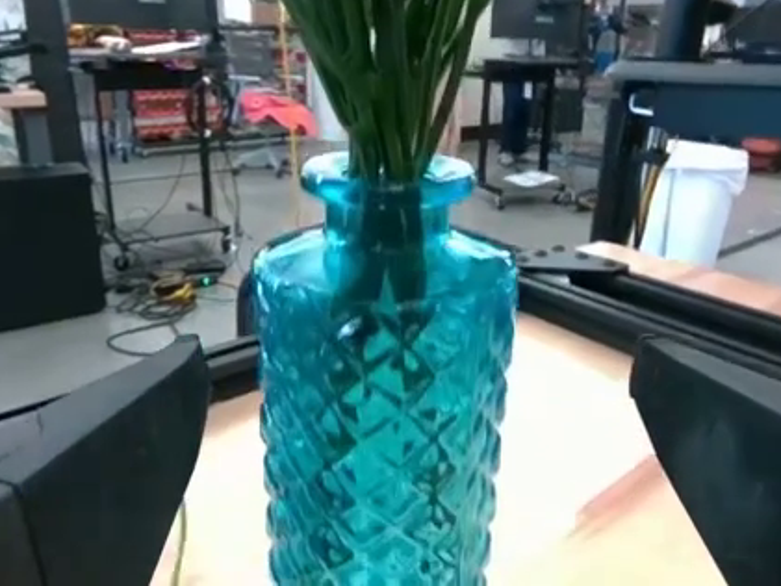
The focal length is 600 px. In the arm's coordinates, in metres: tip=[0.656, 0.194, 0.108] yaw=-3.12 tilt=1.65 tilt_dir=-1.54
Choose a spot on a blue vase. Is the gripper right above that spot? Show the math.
Blue vase: pixel (386, 403)
Going straight down, the gripper lands at: (428, 362)
Error right in the image ≈ -0.007 m
Error up in the image ≈ 0.003 m
Image right, in the arm's axes = (cos(yaw), sin(yaw)) = (cos(-3.12), sin(-3.12)) = (-1.000, -0.022)
Image up, in the arm's axes = (-sin(yaw), cos(yaw)) = (0.022, -1.000)
Move = error right × image right + error up × image up = -0.007 × (-1.000, -0.022) + 0.003 × (0.022, -1.000) = (0.007, -0.003) m
Goal = tip + move = (0.656, 0.194) + (0.007, -0.003) = (0.663, 0.191) m
Distance to move = √(0.007² + (-0.003)²) = 0.008 m
Lined up (within 0.02 m)? 0.008 < 0.02, so yes
